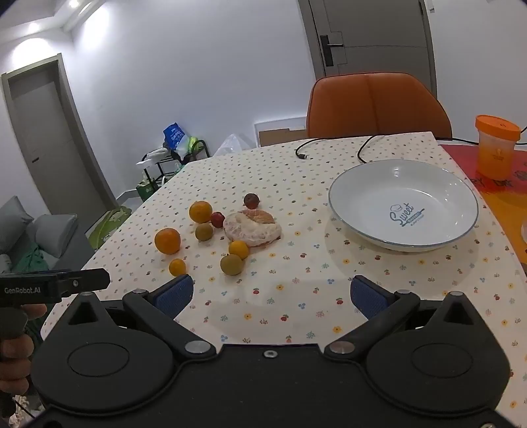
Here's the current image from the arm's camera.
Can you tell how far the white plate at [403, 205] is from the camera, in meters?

0.314 m

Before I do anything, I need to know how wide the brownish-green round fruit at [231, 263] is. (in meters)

0.028 m

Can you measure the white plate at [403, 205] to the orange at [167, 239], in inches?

13.5 in

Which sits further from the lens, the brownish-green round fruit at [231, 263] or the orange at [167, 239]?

The orange

